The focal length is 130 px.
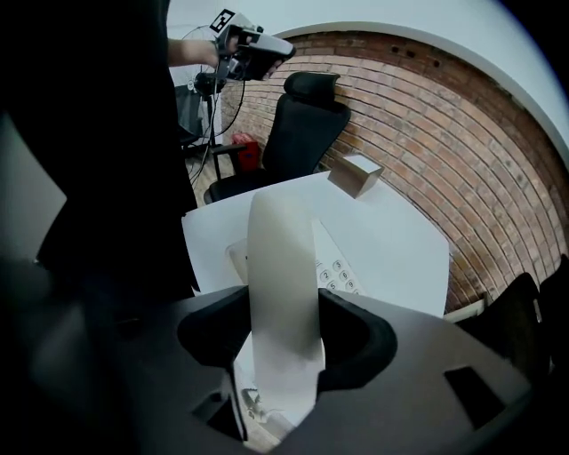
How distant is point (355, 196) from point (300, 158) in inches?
18.72

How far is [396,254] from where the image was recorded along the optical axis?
0.984 feet

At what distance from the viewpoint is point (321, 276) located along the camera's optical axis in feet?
0.609

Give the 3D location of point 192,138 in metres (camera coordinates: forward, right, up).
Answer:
(1.474, -1.297, 1.198)

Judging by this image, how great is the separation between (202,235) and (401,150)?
2.730 ft

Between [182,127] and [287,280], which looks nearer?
[287,280]

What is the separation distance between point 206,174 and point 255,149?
94.4 cm

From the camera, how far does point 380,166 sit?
450 millimetres

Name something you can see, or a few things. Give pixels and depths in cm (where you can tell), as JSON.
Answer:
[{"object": "white counter", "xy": [396, 235], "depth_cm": 34.5}, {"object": "brick wall", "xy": [444, 125]}, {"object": "white telephone handset", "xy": [283, 253], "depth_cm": 9.2}, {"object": "black office chair", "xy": [307, 111], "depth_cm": 62.3}, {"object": "small box", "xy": [356, 175], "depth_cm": 38.7}]

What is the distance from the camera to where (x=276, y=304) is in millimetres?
83

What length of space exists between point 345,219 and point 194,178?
2.064 metres

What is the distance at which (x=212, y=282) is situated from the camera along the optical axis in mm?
202

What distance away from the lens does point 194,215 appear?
0.281 metres

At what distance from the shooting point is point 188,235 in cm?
24.6

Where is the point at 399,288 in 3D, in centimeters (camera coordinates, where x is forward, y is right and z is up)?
(23.8, 26.3, -14.9)

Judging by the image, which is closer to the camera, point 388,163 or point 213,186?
point 388,163

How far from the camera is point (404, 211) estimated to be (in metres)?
0.443

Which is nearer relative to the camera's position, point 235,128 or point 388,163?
point 388,163
